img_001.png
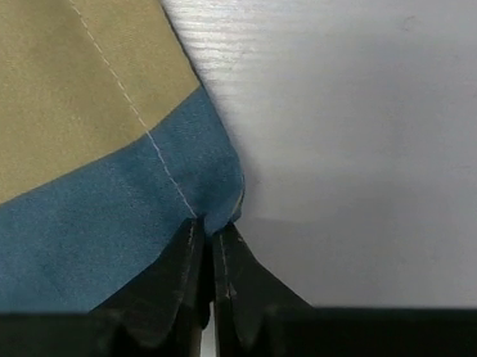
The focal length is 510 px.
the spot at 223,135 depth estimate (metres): 0.147
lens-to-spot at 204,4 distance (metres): 0.145
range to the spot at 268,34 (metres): 0.146
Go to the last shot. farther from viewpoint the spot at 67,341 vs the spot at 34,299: spot at 34,299
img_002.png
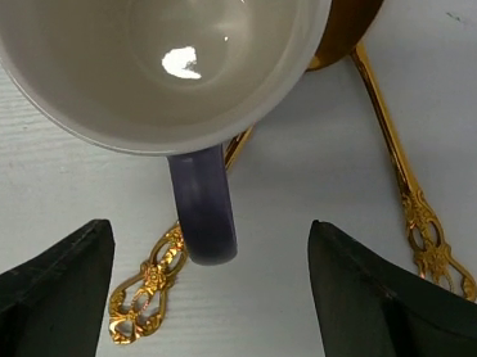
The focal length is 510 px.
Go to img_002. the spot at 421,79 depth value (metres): 0.217
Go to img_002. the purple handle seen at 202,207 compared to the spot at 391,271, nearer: spot at 391,271
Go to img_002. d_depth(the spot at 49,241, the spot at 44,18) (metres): 0.096
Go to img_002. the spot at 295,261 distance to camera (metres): 0.227
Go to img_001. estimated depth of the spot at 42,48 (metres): 0.143
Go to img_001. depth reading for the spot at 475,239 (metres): 0.154
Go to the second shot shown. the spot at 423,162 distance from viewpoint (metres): 0.222
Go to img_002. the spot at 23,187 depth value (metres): 0.218
